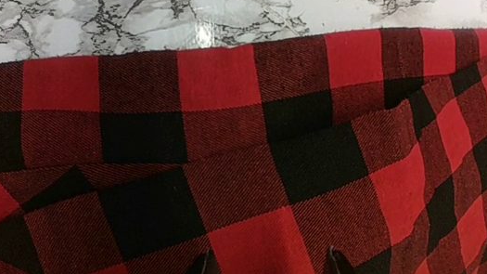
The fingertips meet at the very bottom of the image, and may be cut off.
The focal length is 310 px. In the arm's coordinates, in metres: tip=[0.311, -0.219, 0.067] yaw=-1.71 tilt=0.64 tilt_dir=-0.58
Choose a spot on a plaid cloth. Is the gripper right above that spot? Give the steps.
Plaid cloth: at (394, 148)
Where the gripper would land: (248, 242)
Offset right in the image ~ 0.072 m
Offset up in the image ~ 0.037 m
Image right, in the arm's axes = (cos(yaw), sin(yaw)) = (cos(-1.71), sin(-1.71)) = (-0.139, -0.990)
Image up, in the arm's axes = (-sin(yaw), cos(yaw)) = (0.990, -0.139)
Move = offset right * image right + offset up * image up = 0.072 * (-0.139, -0.990) + 0.037 * (0.990, -0.139) = (0.027, -0.076) m
Target = tip + move = (0.311, -0.219) + (0.027, -0.076) = (0.338, -0.295) m
Distance to move = sqrt(0.027**2 + (-0.076)**2) = 0.081 m
Lined up (within 0.02 m)? 0.081 >= 0.02, so no
